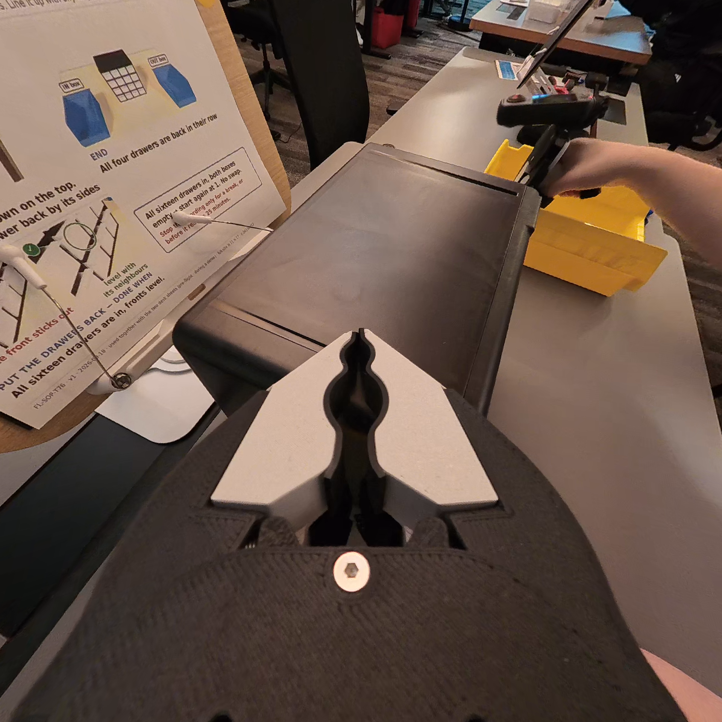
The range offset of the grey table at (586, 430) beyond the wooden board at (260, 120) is 8.1 centimeters.
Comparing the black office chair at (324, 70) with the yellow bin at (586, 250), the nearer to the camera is the yellow bin.
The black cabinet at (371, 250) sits 19.6 centimeters from the camera.
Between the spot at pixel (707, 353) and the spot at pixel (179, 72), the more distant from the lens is the spot at pixel (707, 353).
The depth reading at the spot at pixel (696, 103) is 140.9 centimeters.
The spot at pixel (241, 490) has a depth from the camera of 6.7 centimeters.
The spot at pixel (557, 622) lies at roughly 4.5 centimeters from the camera.
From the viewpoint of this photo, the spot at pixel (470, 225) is 22.0 centimeters away.
